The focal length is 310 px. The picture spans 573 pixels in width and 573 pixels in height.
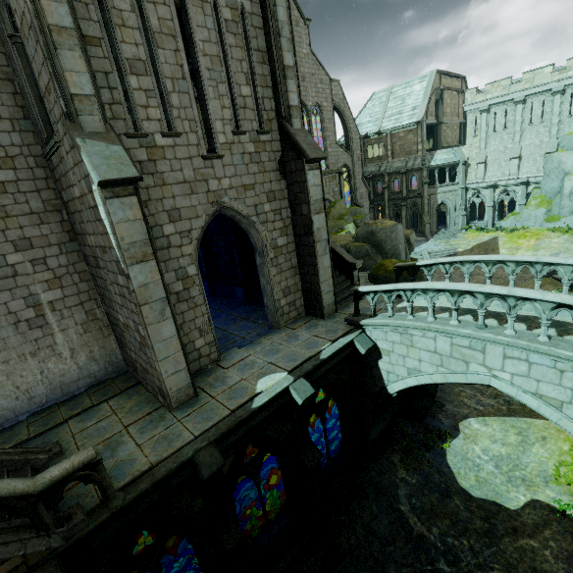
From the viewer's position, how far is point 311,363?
32.2ft

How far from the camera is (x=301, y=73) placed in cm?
3204

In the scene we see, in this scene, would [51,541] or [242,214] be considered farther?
[242,214]

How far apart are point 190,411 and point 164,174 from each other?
6.57m

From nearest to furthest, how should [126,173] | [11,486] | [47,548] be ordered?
[11,486] < [47,548] < [126,173]

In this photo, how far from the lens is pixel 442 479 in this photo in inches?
473

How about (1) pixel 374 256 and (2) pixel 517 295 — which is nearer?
(2) pixel 517 295

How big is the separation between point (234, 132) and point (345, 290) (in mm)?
7787

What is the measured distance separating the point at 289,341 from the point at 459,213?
1591 inches

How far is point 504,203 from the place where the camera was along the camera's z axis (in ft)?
143

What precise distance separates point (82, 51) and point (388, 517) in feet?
52.2

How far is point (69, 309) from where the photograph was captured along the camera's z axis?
9908 millimetres

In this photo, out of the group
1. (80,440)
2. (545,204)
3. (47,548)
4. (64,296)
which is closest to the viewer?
(47,548)

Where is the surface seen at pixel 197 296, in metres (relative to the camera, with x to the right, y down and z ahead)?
(-2.81, 0.33, 9.83)

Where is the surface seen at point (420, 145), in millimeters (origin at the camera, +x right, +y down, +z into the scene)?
(17336, -18250, 41498)

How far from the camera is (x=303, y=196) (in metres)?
11.4

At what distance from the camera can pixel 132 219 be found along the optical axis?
729 centimetres

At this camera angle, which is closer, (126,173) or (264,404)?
(126,173)

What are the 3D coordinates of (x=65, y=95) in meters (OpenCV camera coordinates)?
(-4.76, -4.09, 6.70)

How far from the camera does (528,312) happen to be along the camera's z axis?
9.79 m

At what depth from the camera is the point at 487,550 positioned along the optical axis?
985 cm

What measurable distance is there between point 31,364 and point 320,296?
977cm

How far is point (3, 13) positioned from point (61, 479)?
11.4 m
